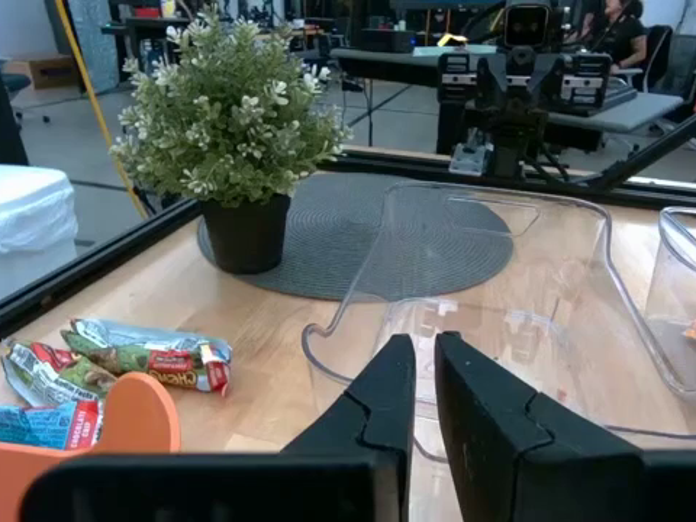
depth of the surface at (206, 105)
[inches]
14.2

From the camera, how far is the surface at (48, 152)? [inches]
151.3

Is it more than 40in from the camera to the surface at (425, 208)? (yes/no)
No

Give me the depth of the surface at (225, 364). [inches]
12.6

Between the surface at (100, 476) and the surface at (174, 283), how far is it? [inches]
17.6

In this picture, how far from the camera is the surface at (84, 25)? [inches]
183.9

Is the surface at (100, 476) farther from the camera than the surface at (174, 283), or is it the other way around?
surface at (174, 283)

Checking: how far is the surface at (425, 208) from the surface at (84, 25)? [inches]
215.3

